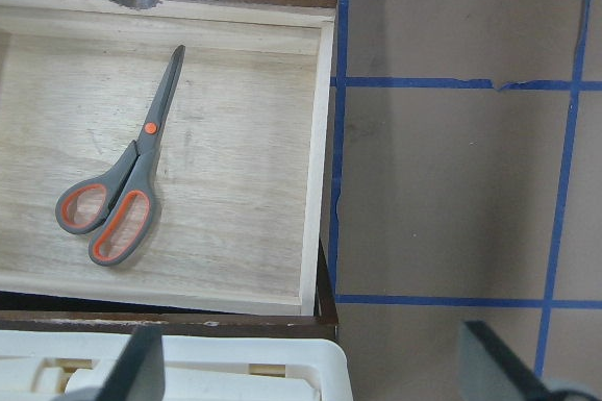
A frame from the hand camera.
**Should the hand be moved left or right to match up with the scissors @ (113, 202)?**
Left.

